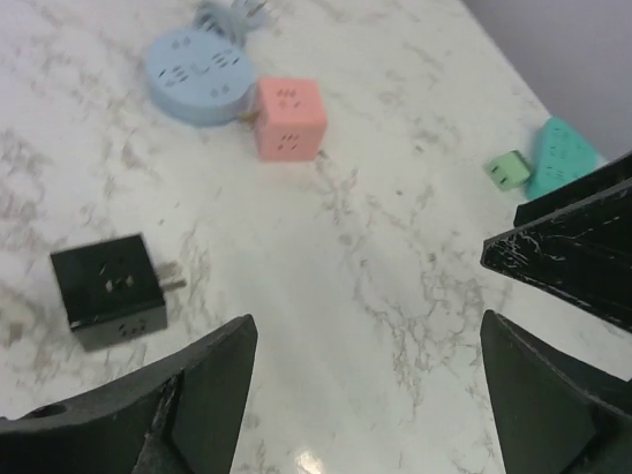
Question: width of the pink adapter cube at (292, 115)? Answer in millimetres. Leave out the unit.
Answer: 68

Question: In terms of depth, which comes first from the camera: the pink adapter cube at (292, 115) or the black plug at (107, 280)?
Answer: black plug

